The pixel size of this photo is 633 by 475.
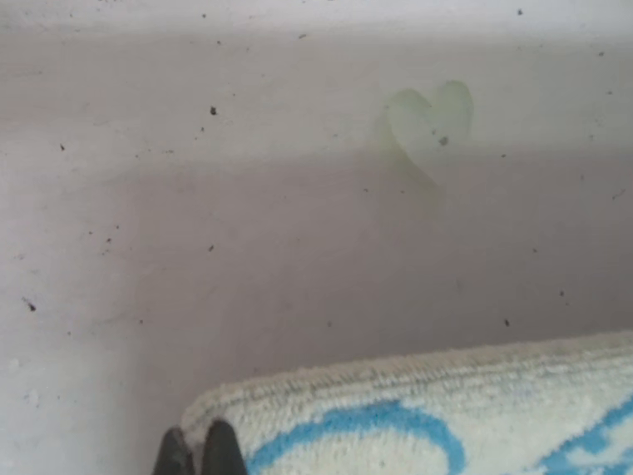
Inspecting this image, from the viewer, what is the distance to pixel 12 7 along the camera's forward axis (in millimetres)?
127

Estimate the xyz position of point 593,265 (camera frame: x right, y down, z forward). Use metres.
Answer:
(0.100, 0.007, 0.240)

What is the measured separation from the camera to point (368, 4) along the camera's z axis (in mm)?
177

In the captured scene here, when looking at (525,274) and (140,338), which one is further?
(525,274)

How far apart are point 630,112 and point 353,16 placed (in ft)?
0.403

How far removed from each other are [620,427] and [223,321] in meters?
0.100

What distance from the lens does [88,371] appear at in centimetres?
15.5

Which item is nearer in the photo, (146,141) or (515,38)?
(146,141)

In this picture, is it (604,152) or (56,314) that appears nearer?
(56,314)

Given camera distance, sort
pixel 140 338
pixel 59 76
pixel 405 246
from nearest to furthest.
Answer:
pixel 59 76 → pixel 140 338 → pixel 405 246

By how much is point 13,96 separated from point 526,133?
172 mm

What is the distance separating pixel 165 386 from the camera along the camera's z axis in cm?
16.6

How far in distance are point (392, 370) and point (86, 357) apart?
8.6cm

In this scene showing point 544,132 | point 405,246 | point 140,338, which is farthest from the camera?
point 544,132

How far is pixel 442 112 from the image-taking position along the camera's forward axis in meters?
0.197

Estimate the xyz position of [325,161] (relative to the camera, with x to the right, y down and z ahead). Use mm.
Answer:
(2, -23, 179)

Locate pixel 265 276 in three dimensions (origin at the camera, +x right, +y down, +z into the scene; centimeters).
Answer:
(-1.7, 1.0, 17.6)

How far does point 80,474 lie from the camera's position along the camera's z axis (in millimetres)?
159

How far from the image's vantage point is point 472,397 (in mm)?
128

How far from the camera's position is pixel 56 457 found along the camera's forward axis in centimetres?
15.5

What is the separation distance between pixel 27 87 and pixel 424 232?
0.133 metres

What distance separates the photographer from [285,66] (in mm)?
167
